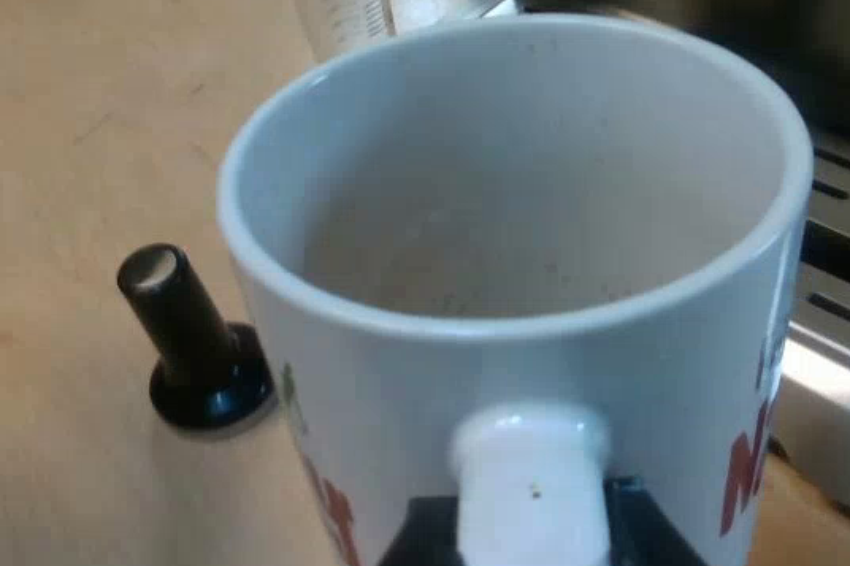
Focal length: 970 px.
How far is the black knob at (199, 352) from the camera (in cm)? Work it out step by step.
Actual size: about 7.7 cm
Endpoints: (166, 242), (225, 435)
Size in pixels = sqrt((225 - 166)^2 + (435 - 242)^2) = 202 px
Distance = focal length * actual size / size in pixels = 970 * 7.7 / 202 = 37.0 cm
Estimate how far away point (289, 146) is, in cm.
14.7
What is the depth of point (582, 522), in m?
0.10
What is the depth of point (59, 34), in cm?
58.5
